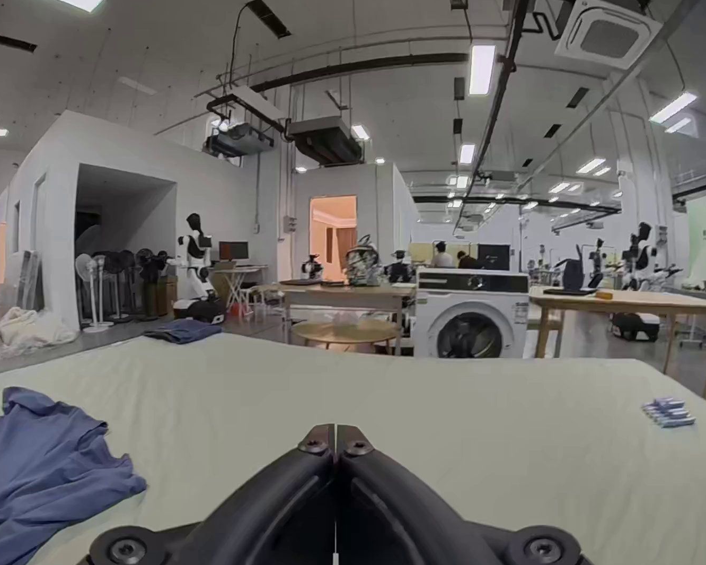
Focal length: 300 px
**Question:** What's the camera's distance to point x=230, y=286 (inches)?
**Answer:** 187.5 inches

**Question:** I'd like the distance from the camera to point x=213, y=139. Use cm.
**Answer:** 544.3 centimeters

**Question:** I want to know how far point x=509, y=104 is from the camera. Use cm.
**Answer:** 663.2 centimeters

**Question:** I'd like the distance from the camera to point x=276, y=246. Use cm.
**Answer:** 645.6 centimeters

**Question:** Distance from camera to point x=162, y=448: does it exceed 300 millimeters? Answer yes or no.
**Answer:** Yes

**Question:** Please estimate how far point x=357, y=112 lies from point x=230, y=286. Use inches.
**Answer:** 245.8 inches

